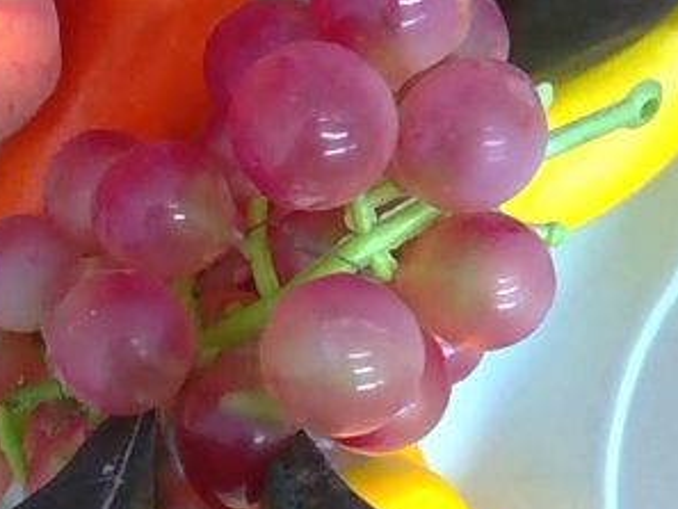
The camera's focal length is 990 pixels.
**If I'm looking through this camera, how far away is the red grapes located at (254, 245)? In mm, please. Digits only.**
130

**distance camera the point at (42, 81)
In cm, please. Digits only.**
14.1

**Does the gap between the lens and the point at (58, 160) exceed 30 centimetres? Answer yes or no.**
No.

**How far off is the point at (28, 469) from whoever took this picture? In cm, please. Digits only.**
14.1

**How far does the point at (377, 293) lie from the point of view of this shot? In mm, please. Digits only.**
120

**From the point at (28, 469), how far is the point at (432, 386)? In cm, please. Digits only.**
6.1

